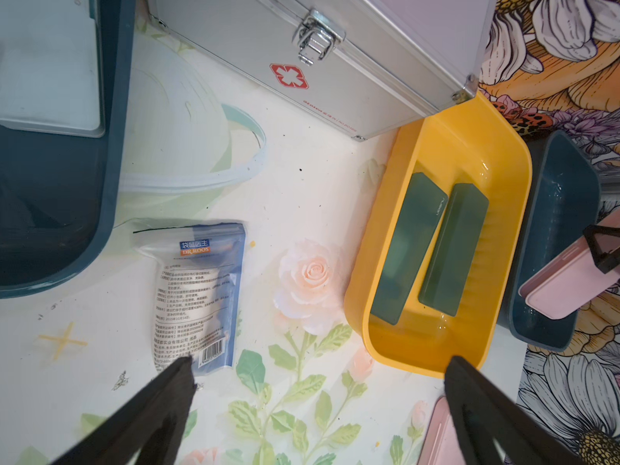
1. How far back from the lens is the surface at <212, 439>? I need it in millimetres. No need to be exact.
Maybe 297 millimeters.
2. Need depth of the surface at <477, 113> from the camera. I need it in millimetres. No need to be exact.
About 364 millimeters.
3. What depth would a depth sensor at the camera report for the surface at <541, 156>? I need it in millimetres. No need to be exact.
422 millimeters.
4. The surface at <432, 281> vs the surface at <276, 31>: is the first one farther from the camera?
Yes
